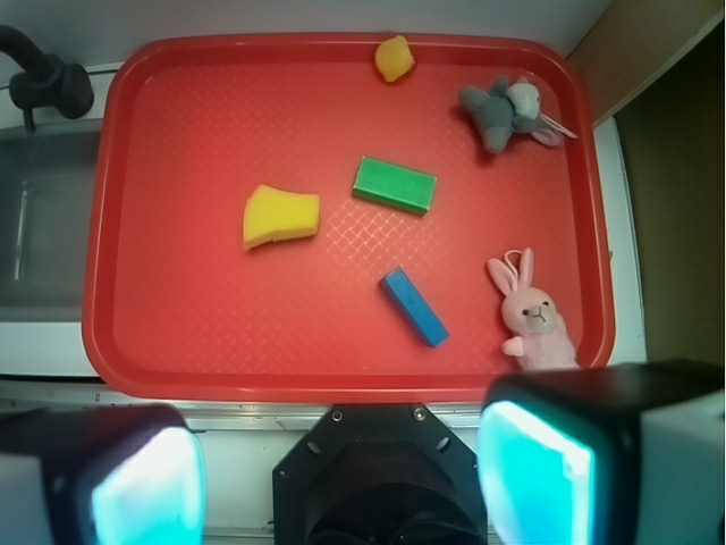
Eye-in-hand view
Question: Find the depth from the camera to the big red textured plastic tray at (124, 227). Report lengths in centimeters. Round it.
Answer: 30 centimeters

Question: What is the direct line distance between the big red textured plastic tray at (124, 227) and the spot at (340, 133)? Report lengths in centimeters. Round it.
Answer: 20 centimeters

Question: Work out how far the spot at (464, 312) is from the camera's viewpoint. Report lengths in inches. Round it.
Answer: 12 inches

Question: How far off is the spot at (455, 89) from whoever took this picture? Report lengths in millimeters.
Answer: 325 millimeters

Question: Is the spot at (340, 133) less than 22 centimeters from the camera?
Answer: Nope

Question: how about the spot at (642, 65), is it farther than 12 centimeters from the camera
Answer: Yep

